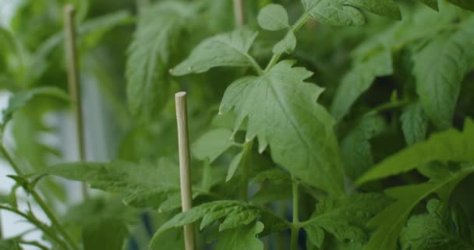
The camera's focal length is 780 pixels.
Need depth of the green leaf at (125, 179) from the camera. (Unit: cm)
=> approximately 32.1 cm
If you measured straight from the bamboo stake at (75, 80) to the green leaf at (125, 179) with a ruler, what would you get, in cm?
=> approximately 10.7 cm
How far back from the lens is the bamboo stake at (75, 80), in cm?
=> approximately 41.0 cm
